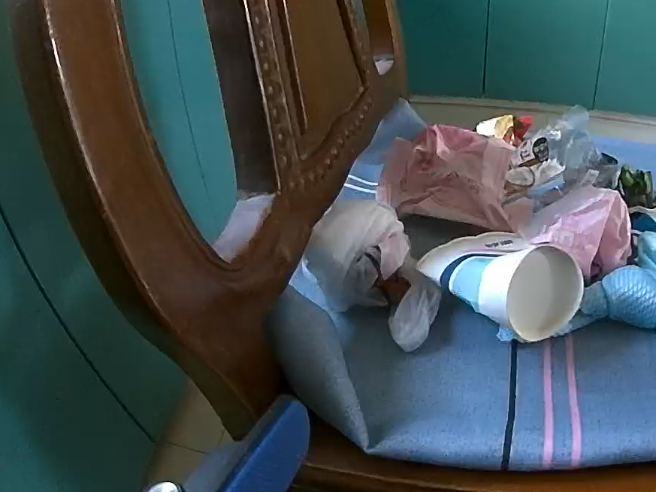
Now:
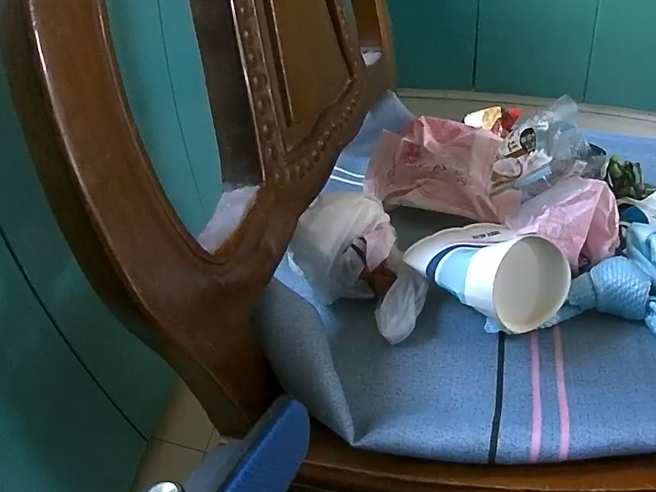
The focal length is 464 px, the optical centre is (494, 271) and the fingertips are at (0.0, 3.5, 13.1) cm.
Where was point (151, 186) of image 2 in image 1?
[166, 192]
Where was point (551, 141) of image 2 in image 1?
[564, 150]
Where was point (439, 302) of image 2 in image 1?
[452, 310]
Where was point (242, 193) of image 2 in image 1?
[257, 201]
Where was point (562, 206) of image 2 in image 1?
[574, 215]
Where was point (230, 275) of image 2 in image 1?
[244, 282]
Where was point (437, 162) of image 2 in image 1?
[450, 170]
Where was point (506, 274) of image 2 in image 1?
[520, 283]
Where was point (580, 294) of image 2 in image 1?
[592, 303]
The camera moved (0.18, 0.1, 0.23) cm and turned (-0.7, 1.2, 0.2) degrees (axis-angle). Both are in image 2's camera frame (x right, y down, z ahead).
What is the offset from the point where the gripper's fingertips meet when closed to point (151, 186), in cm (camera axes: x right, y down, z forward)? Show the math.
Match in image 1: (166, 192)
Lens distortion: too large to triangulate
Depth: about 13.8 cm
Right of the camera: about -13.0 cm
Down from the camera: about -3.2 cm
From the fingertips = (right, down, depth) - fingertips = (-13.0, -3.2, 13.8) - (0.0, 3.5, 13.1) = (-13.0, -6.7, 0.7) cm
If I closed now, would that point be between the fingertips? no
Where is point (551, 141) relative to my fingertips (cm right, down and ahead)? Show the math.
Match in image 1: (564, 150)
Lens distortion: small
With the camera's turn undone = (564, 150) rotated by (0.7, -1.2, -0.2) degrees = (554, 144)
Disparity in x = 554 - 551 = 3 px, too small to triangulate
Depth: about 29.7 cm
Right of the camera: about 3.8 cm
Down from the camera: about -8.6 cm
From the fingertips = (right, down, depth) - fingertips = (3.8, -8.6, 29.7) - (0.0, 3.5, 13.1) = (3.8, -12.1, 16.6) cm
If I closed now, would that point be between the fingertips? no
